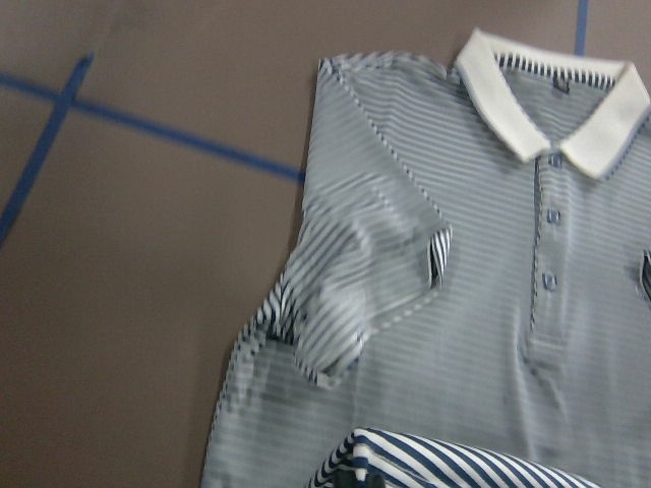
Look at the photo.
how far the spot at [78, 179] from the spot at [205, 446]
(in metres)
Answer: 0.199m
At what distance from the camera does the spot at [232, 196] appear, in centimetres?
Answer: Estimated at 34.2cm.
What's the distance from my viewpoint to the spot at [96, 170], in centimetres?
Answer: Roughly 32.9cm from the viewpoint.
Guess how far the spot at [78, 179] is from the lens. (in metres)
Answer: That's 0.325m.
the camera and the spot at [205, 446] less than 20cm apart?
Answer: No
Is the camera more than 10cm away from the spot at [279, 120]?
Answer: Yes
